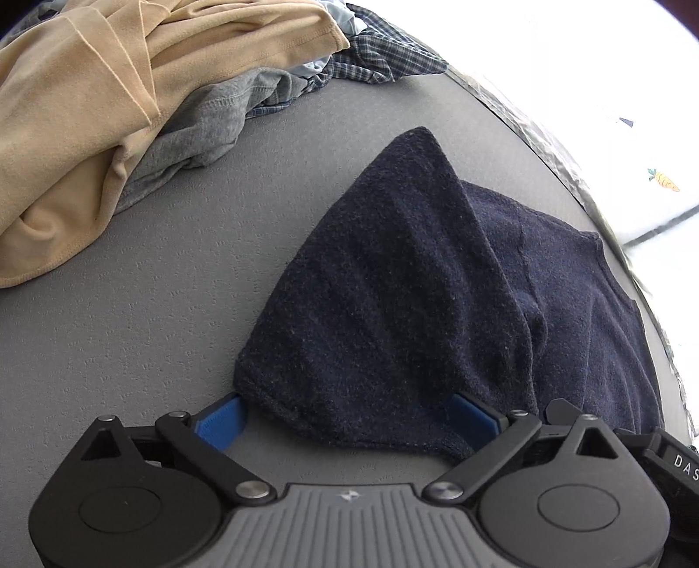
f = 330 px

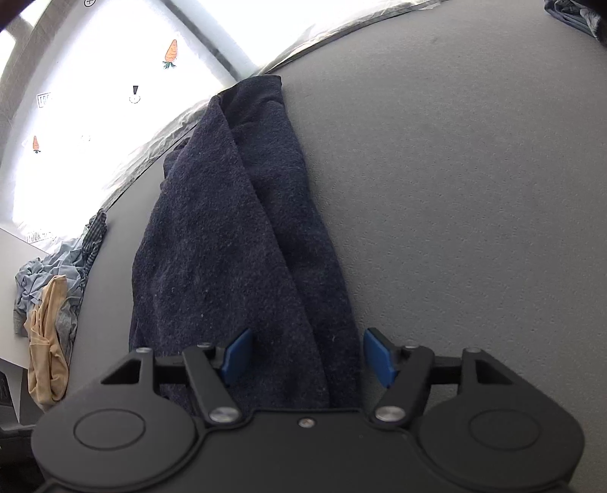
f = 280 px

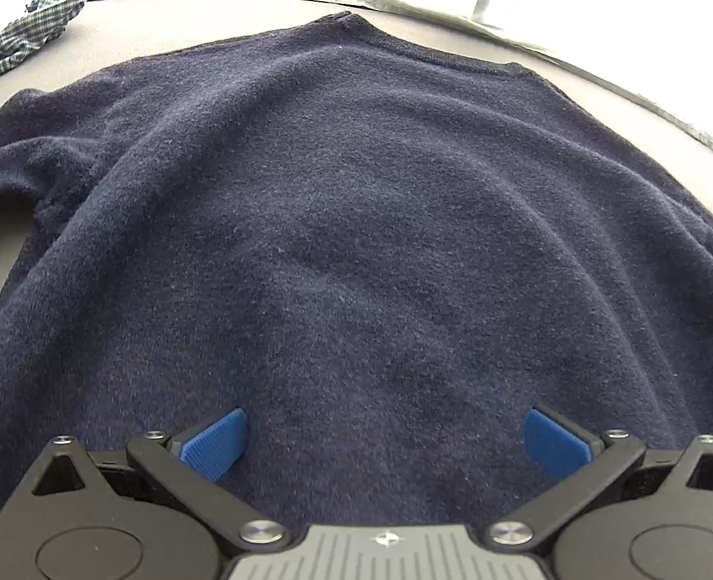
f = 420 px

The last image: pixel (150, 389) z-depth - 176mm
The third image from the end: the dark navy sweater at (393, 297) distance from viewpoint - 159mm
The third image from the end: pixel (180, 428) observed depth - 84mm
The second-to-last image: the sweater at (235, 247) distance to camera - 189mm
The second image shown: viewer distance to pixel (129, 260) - 407mm
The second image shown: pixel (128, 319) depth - 330mm
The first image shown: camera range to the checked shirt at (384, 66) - 267mm
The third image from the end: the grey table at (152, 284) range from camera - 149mm
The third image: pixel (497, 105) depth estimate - 344mm
